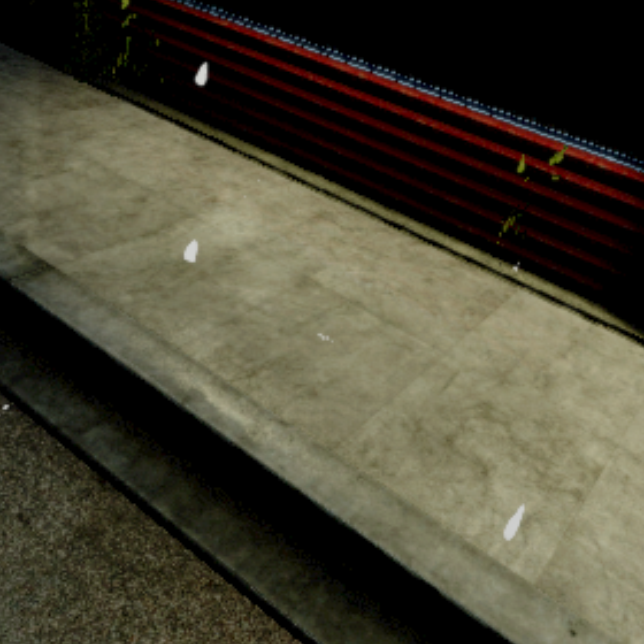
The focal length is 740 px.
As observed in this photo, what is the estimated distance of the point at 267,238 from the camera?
5.21 meters

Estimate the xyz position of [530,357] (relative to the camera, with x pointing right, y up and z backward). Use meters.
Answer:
(1.23, -0.22, -4.69)

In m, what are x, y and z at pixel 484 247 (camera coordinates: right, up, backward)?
(1.26, 0.60, -6.11)

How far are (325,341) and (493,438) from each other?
1047 millimetres

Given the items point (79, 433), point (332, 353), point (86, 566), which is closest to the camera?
point (86, 566)

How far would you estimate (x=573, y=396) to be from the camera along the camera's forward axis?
14.6 feet

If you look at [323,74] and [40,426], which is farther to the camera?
[323,74]

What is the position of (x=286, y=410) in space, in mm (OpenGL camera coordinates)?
(-196, -444, -3685)

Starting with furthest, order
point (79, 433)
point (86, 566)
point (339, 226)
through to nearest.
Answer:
point (339, 226) > point (79, 433) > point (86, 566)

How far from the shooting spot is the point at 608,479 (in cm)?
388

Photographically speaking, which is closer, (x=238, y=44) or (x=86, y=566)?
(x=86, y=566)

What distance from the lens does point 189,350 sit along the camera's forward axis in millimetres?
3893

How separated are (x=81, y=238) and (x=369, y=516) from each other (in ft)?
8.62

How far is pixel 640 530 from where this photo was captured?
362 cm

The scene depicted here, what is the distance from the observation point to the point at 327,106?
642 centimetres

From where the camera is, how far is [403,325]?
465 centimetres

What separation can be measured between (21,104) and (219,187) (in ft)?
6.95

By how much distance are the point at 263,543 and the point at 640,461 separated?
2100mm

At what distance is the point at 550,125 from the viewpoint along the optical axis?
5624 millimetres

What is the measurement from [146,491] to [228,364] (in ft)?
2.86

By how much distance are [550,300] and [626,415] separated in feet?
4.94

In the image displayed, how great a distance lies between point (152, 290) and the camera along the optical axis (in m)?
4.29

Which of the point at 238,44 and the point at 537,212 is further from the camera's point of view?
the point at 238,44
